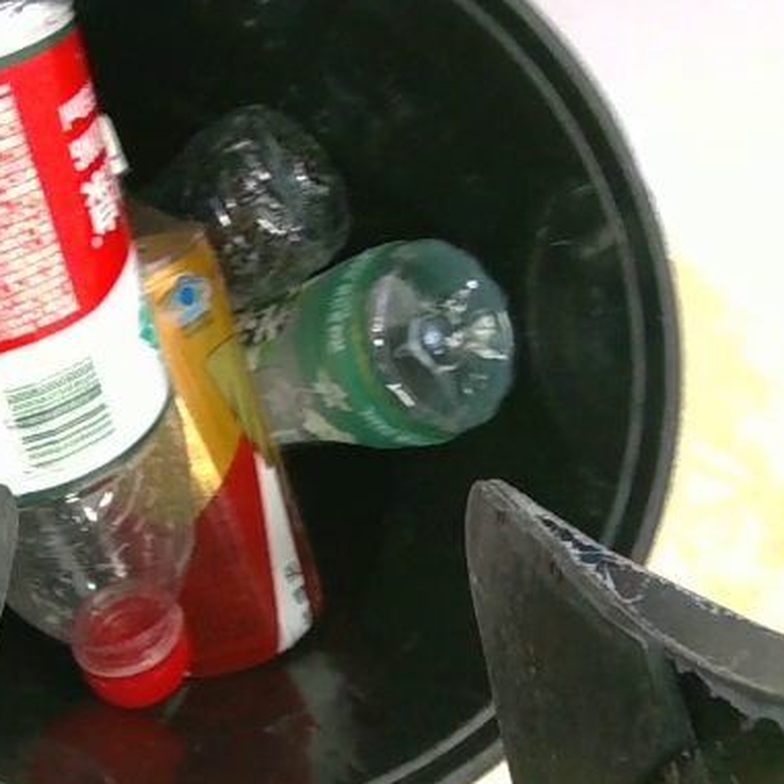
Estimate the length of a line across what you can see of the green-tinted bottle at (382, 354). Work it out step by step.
Actual span ≈ 6.1 cm
Endpoints: (375, 248), (389, 447)
Apparent span = sqrt((389 - 375)^2 + (447 - 248)^2) = 199 px
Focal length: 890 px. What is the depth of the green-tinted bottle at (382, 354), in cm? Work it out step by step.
Distance from the camera = focal length * actual span / apparent span = 890 * 6.1 / 199 = 27.3 cm
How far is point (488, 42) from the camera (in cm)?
24.2
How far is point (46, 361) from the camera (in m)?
0.18
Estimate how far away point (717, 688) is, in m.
0.07
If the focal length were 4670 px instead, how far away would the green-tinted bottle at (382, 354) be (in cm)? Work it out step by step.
Distance from the camera = focal length * actual span / apparent span = 4670 * 6.1 / 199 = 143.2 cm
